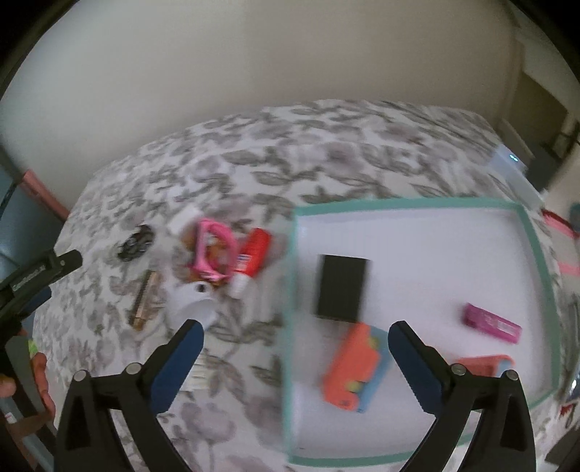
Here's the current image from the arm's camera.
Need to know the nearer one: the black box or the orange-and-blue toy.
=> the orange-and-blue toy
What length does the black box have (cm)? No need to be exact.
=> 5 centimeters
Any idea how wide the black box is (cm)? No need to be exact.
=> 4 centimeters
